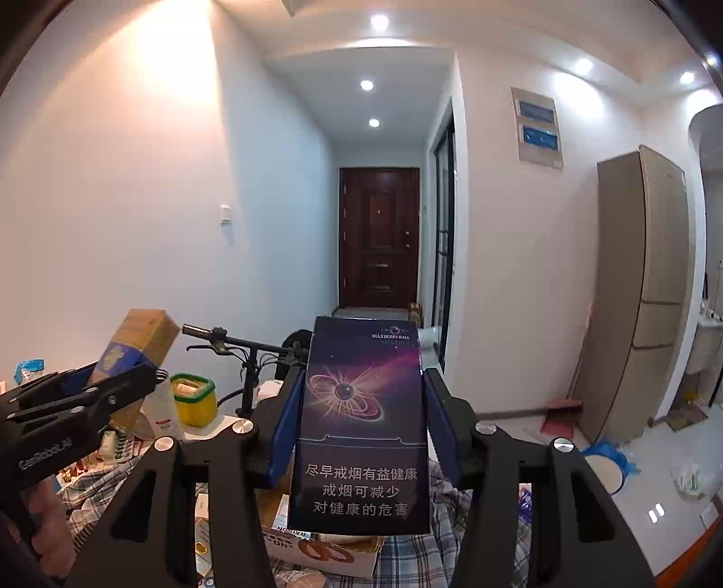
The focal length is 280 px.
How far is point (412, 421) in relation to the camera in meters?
0.10

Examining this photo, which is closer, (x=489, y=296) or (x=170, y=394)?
(x=170, y=394)

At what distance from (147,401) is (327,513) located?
0.51 m

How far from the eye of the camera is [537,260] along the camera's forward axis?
1.34 metres

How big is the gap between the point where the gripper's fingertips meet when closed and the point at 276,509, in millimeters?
380

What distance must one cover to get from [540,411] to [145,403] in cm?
210.7

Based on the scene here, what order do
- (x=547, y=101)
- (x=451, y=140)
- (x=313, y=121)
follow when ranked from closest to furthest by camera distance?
(x=547, y=101) → (x=451, y=140) → (x=313, y=121)

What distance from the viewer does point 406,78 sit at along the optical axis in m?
1.64

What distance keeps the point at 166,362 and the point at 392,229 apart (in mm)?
3614

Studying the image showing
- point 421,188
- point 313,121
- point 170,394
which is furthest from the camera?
point 421,188

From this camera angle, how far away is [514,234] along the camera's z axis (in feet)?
4.39

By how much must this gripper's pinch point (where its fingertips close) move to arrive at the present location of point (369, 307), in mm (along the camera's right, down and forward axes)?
(143, 48, 4181)

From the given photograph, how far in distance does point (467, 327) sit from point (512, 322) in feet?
0.92

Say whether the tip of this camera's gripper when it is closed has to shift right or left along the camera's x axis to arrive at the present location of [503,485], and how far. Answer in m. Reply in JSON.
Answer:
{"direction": "right", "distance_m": 0.033}

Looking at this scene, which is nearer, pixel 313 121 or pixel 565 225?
pixel 565 225

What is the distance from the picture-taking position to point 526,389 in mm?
1517

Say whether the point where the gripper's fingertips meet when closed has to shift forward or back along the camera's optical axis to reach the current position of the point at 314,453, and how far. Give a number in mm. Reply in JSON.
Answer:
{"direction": "back", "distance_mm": 41}

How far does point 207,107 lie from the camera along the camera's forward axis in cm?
92.5

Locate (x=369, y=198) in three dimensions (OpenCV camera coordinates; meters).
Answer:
(0.139, -1.540, 3.944)

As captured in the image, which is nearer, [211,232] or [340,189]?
[211,232]

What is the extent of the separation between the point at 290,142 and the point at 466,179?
147.2 cm

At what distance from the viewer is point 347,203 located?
4.00m

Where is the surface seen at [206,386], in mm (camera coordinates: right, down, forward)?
(-355, 194, 552)

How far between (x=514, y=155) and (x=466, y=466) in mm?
1686

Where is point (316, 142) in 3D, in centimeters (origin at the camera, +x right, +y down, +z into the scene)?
(-47.8, -175.0, 266.8)

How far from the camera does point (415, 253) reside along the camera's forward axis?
4.05 m

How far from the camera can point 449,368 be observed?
67.66 inches
